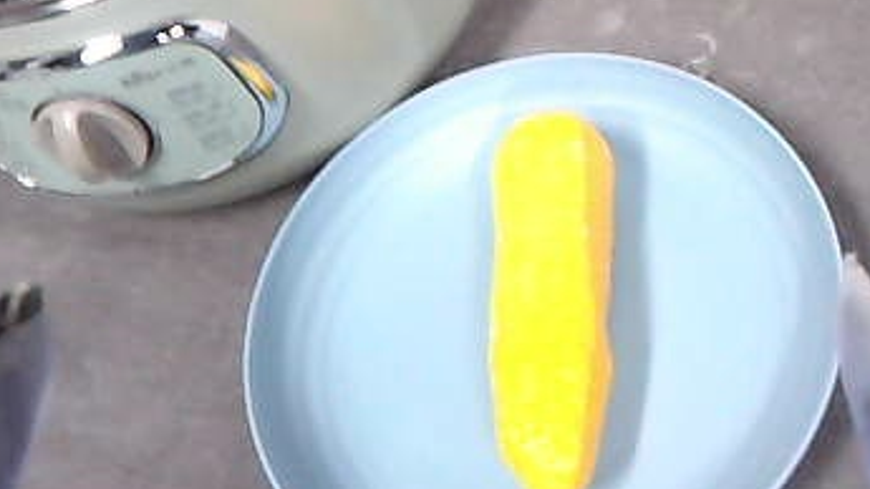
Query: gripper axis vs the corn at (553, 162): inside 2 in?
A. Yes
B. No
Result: B.
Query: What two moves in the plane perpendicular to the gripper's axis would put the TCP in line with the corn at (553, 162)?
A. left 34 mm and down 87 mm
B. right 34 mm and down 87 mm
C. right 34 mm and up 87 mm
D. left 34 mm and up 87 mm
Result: B.
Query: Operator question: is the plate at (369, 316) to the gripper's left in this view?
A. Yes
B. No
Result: A.
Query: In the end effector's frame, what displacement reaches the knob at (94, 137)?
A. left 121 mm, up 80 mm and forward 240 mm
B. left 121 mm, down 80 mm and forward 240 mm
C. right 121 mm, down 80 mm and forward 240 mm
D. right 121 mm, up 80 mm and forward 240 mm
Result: B.
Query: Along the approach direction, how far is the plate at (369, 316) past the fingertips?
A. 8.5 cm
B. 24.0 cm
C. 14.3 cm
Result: B.
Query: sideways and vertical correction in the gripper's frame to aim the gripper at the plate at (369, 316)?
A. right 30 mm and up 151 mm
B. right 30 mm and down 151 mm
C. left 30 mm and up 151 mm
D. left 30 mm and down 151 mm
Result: D.
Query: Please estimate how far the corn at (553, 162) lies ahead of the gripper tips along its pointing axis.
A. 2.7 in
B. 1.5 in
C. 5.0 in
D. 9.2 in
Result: D.
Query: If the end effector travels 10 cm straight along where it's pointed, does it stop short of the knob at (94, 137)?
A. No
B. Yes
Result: B.
